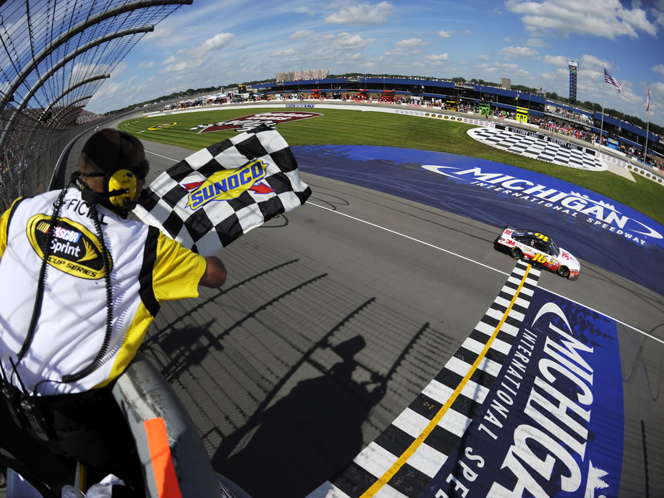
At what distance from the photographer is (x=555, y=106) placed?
47.3 meters

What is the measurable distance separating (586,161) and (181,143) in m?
31.6

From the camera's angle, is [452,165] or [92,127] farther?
[92,127]

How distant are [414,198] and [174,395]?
56.0ft

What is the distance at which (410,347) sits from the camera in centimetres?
756

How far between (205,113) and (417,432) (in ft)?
176

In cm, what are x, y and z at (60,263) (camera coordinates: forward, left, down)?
(138, 102, 5)

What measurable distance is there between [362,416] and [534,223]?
14.0m

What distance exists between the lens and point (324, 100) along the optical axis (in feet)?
197

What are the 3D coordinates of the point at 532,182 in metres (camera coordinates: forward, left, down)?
(22.61, -11.64, -3.88)

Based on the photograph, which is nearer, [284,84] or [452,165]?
[452,165]

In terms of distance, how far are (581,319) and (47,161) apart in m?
14.9

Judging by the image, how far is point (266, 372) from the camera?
6.33 m

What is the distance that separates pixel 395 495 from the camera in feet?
16.1

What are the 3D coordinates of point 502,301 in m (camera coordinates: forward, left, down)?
(9.93, -4.36, 1.34)

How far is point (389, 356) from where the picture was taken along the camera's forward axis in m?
7.16

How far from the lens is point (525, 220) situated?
16.8 m

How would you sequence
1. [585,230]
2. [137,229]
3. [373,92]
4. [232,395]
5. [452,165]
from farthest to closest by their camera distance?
[373,92] → [452,165] → [585,230] → [232,395] → [137,229]

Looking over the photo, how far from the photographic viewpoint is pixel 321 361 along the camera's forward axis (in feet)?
22.1

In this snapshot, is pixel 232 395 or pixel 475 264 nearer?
pixel 232 395

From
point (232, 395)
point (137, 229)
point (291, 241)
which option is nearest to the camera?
point (137, 229)

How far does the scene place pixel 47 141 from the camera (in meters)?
9.56

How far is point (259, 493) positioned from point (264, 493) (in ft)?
0.23
